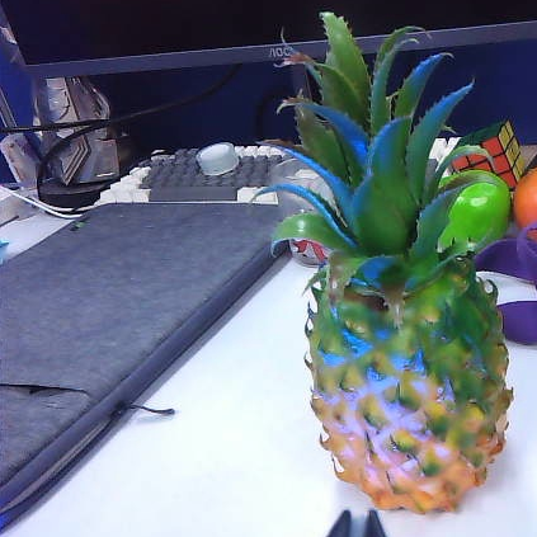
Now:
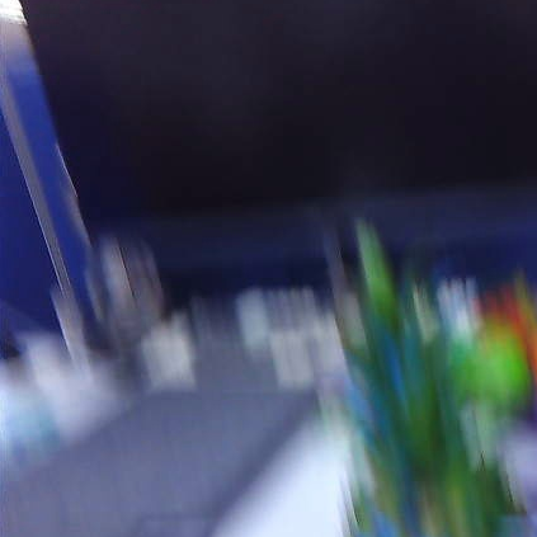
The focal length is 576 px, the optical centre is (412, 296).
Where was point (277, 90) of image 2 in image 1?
out of view
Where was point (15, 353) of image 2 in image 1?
out of view
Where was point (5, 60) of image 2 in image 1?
out of view
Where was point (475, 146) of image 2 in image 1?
out of view
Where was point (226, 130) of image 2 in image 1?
out of view
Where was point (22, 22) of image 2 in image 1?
out of view
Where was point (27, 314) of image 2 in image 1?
out of view
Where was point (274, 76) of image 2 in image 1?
out of view
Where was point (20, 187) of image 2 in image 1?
out of view
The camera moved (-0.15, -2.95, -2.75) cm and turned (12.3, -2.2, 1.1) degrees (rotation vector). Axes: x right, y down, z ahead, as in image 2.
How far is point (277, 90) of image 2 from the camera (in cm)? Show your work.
In image 1: out of view, so can't triangulate
Depth ≈ 62.7 cm
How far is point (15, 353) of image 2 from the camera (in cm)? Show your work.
In image 1: out of view, so can't triangulate
Depth ≈ 77.0 cm
